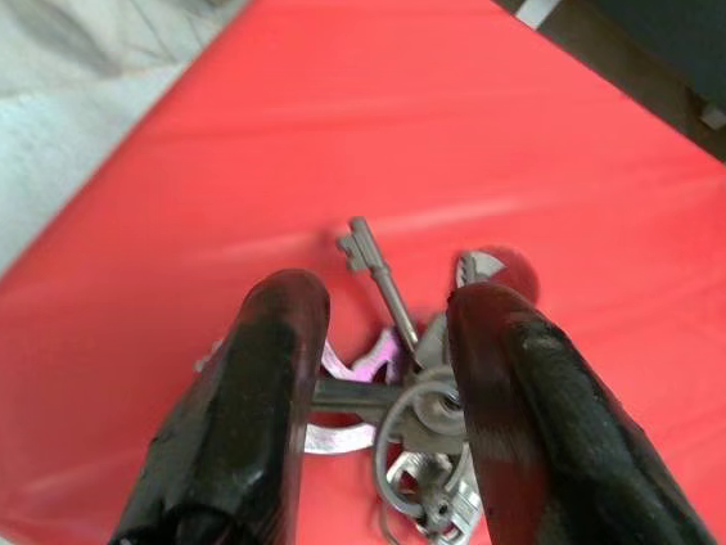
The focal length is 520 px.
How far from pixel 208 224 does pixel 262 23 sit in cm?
7.8

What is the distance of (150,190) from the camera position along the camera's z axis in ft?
0.464

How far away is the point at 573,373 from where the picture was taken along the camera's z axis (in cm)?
6.5

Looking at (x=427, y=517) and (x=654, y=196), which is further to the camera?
(x=654, y=196)

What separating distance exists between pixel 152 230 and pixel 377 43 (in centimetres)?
10.8

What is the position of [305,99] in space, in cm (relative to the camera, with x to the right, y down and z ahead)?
(-1.9, -5.7, 17.0)

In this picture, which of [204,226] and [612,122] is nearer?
[204,226]

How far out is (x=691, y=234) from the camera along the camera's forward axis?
218 millimetres

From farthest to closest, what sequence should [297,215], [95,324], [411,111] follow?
[411,111] > [297,215] > [95,324]

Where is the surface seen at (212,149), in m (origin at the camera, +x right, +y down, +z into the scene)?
(-0.045, -0.036, 0.152)

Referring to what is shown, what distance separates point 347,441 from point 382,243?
6.1 cm

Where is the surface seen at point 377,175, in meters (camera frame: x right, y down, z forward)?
(0.004, -0.032, 0.171)

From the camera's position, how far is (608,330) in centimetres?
18.4

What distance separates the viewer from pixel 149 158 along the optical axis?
144mm

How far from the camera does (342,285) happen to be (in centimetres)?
15.4

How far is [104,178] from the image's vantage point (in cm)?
13.8

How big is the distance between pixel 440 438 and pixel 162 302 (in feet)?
0.264

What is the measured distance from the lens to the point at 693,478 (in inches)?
7.00

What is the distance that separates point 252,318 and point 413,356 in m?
0.079

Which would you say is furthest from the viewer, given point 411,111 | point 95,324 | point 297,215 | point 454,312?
point 411,111

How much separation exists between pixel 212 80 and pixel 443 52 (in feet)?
0.300

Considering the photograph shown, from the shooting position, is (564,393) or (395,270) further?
(395,270)

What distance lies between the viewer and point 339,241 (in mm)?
152
